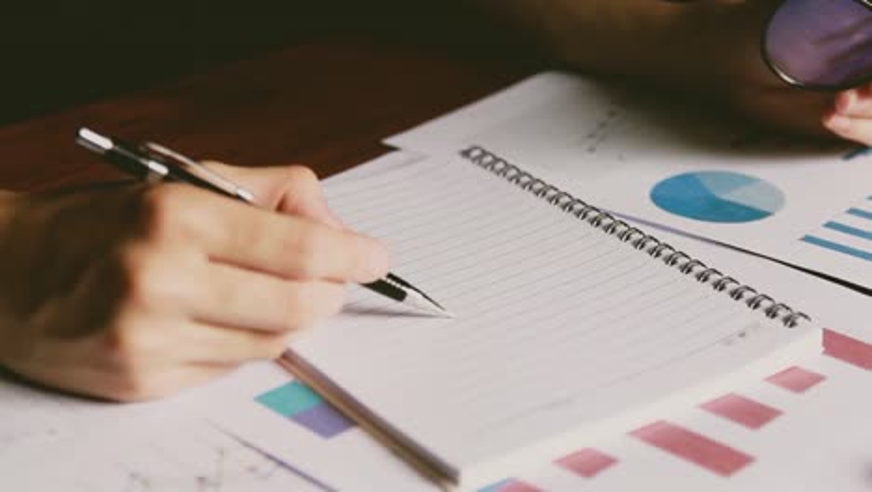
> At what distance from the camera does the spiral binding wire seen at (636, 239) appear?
0.661 m.
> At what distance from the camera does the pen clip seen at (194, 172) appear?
0.573 m.
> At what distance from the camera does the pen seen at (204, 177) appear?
0.572 m.
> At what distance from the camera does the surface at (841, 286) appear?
0.643 m.
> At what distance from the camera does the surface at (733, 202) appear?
0.708 m.
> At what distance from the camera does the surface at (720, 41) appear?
0.781 m.
